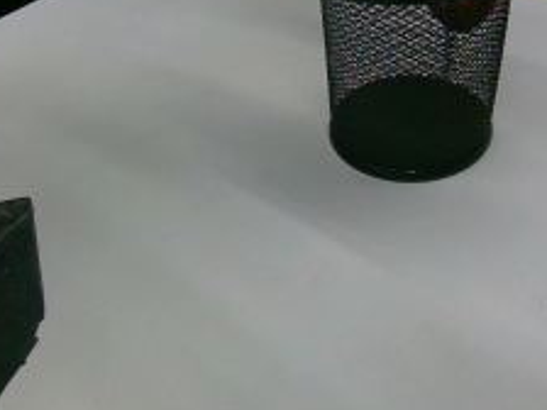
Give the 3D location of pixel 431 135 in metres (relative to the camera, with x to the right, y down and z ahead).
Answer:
(0.072, -0.032, 0.246)

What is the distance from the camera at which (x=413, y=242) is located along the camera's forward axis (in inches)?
9.21

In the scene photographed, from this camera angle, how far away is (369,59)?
0.716ft

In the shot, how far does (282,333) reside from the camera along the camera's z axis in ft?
0.696

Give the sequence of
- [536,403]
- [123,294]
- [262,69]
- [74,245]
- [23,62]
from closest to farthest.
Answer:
1. [536,403]
2. [123,294]
3. [74,245]
4. [262,69]
5. [23,62]

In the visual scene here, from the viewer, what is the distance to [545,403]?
18.2 cm

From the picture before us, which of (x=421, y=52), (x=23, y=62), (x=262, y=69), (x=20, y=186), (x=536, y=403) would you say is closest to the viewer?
(x=536, y=403)

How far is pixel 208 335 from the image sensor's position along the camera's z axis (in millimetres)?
216

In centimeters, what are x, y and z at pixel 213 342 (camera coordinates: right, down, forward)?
(-2.4, 5.5, 21.3)

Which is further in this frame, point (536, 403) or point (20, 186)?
point (20, 186)

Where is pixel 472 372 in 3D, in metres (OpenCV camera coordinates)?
(0.070, 0.059, 0.192)

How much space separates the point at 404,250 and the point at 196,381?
10.2 centimetres

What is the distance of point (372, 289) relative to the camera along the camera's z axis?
0.221 meters

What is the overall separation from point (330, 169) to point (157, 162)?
0.318 ft

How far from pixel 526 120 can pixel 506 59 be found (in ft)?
0.192

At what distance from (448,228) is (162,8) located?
30.9cm

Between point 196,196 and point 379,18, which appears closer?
point 379,18

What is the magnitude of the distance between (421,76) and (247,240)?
10.4cm

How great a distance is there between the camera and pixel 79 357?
21.6 centimetres

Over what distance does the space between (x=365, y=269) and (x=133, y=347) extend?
0.101m

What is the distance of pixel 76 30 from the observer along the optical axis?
1.385ft

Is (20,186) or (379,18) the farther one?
(20,186)

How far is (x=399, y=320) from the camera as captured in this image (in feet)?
0.688
